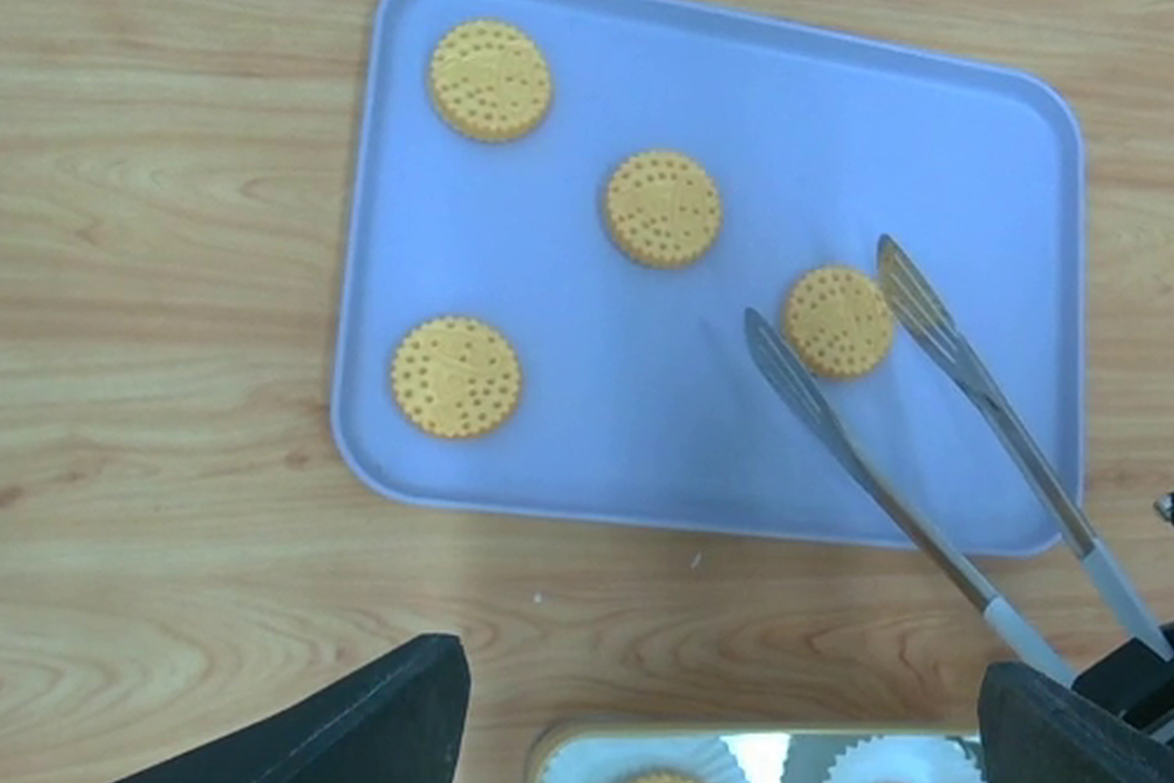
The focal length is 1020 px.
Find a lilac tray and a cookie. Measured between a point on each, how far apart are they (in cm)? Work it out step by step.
Lilac tray: pixel (861, 139), depth ≈ 44.3 cm
Cookie: pixel (488, 64), depth ≈ 39.9 cm
Difference across the image ≈ 15.4 cm
Depth difference = 44.3 - 39.9 = 4.4 cm
Distance = √(difference across the image² + depth difference²) = √(15.4² + 4.4²) = 16.0 cm
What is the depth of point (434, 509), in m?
0.385
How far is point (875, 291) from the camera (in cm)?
43.6
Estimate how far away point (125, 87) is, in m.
0.376
